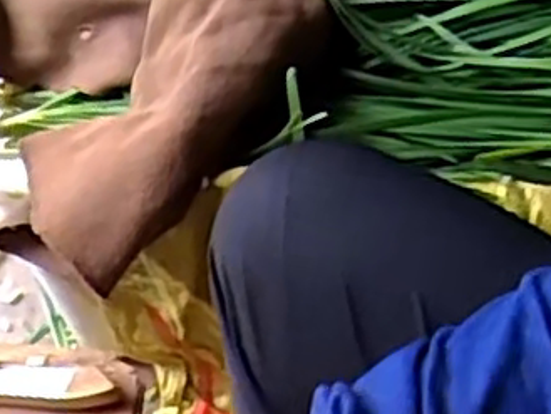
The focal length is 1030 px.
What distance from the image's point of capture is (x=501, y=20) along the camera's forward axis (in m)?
0.746

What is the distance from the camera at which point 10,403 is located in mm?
681

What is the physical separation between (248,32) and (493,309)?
311 mm

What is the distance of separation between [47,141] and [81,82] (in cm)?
8.5

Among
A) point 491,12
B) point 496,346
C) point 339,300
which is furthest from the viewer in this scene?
point 491,12

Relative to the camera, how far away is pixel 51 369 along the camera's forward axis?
0.690 meters

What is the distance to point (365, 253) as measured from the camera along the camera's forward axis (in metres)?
0.535

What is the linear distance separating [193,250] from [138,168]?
0.070 meters

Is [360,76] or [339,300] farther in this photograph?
[360,76]

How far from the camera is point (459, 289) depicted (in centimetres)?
53.6

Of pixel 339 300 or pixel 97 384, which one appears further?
pixel 97 384

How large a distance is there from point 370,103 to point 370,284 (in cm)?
21.5

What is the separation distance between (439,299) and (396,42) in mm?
269

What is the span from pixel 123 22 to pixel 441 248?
1.055 feet

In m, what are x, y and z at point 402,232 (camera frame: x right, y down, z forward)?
(0.067, 0.013, 0.547)

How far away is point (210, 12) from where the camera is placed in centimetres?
68.6

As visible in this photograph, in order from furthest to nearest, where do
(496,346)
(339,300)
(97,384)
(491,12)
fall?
(491,12) > (97,384) > (339,300) > (496,346)

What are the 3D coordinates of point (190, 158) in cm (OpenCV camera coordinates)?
(-5.4, -3.0, 64.0)

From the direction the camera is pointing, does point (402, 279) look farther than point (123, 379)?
No

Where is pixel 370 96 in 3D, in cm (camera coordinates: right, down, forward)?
(6.6, -7.7, 71.8)

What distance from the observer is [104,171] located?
63.3cm

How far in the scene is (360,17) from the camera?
750 millimetres

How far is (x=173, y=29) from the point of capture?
70.9 cm
